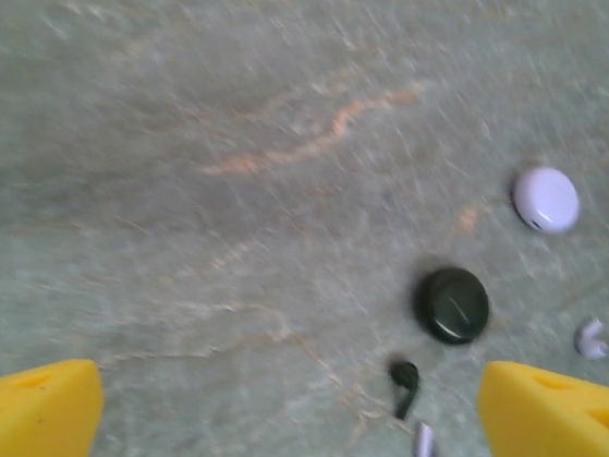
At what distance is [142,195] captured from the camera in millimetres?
231

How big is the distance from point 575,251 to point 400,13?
0.229m

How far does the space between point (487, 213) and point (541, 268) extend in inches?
2.32

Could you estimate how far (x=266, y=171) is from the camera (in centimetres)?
26.1

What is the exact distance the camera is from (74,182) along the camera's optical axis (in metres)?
0.220

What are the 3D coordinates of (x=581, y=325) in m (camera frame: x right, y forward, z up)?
(0.202, 0.323, -0.071)

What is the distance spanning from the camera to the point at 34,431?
6.9cm

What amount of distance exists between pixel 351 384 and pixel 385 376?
2.3 cm

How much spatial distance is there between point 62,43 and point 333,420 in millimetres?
263

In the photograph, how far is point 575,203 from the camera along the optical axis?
324 mm

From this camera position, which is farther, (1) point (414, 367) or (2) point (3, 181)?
(1) point (414, 367)

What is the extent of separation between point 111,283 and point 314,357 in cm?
11.8

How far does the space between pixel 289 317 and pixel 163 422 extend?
84mm

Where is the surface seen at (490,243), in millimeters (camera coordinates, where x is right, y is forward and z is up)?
(132, 311, -11)

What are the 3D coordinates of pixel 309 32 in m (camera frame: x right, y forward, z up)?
(0.004, 0.299, 0.138)

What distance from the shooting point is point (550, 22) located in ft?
1.316

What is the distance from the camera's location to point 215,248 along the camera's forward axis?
0.239m

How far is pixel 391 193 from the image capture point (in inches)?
11.45

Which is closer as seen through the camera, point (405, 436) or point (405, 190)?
point (405, 436)

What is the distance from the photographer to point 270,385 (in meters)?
0.232

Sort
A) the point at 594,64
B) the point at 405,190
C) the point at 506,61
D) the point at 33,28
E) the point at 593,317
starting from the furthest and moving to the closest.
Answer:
the point at 594,64, the point at 506,61, the point at 593,317, the point at 405,190, the point at 33,28

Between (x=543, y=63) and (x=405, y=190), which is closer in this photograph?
(x=405, y=190)

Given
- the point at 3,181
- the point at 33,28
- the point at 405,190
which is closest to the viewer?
the point at 3,181
